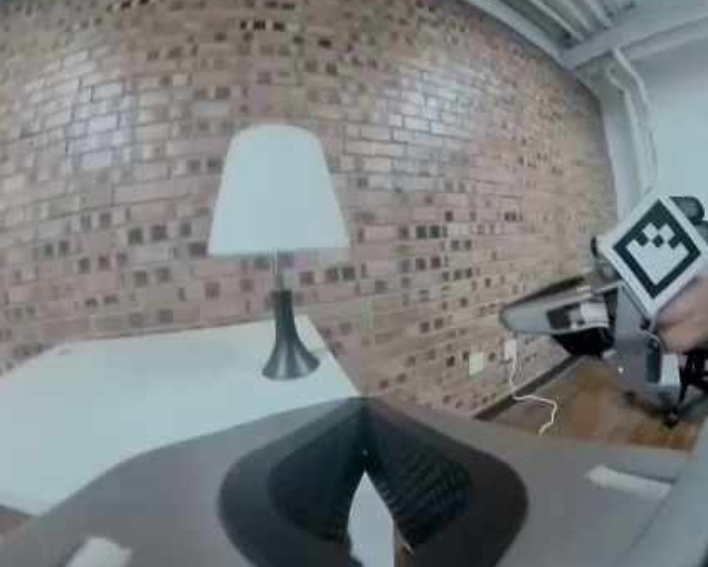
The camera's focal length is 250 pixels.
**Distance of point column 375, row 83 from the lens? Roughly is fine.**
About 31 in.

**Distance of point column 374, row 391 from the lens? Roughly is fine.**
About 36 in.

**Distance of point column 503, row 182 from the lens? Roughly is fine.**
About 42 in.

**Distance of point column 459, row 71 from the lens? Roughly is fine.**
About 36 in.

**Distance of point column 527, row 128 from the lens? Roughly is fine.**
About 44 in.

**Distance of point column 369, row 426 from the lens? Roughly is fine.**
About 4 in.

